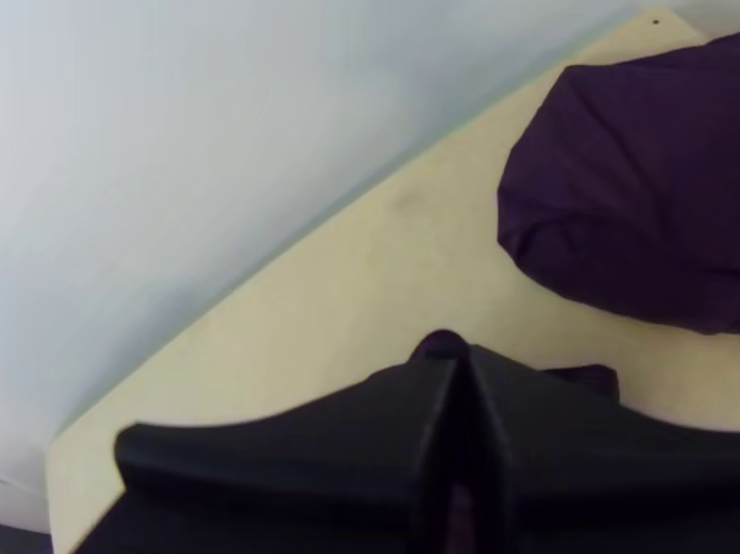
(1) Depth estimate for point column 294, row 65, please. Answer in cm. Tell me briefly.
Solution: Looks like 41.8 centimeters.
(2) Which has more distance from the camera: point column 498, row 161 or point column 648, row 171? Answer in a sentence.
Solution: It would be point column 498, row 161.
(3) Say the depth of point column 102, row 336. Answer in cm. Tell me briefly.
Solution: Somewhere near 62.5 centimeters.
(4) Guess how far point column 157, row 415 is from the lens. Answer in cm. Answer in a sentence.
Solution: I'd say 58.1 centimeters.
